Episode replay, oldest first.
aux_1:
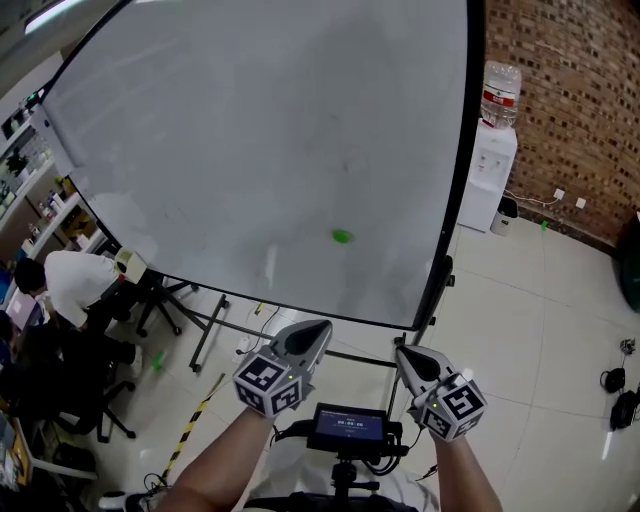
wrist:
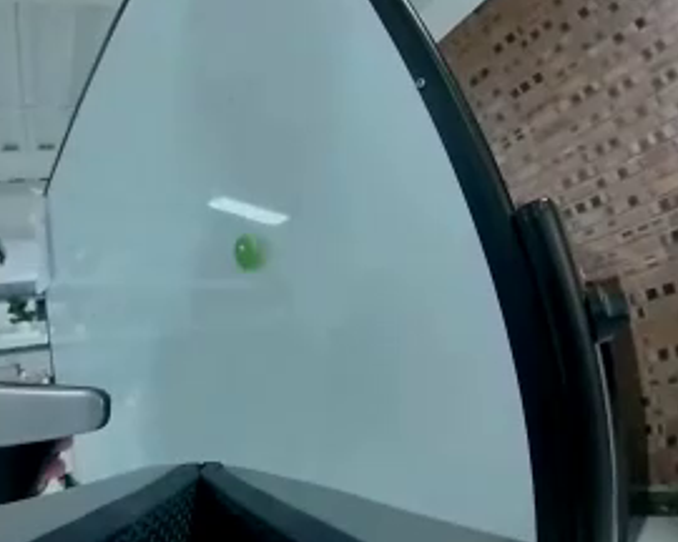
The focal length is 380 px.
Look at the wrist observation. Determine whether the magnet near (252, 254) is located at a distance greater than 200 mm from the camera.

yes

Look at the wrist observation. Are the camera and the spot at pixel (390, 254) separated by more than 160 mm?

yes

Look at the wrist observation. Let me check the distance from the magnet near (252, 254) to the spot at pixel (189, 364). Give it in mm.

200 mm

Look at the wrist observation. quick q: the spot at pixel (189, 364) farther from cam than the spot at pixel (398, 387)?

yes

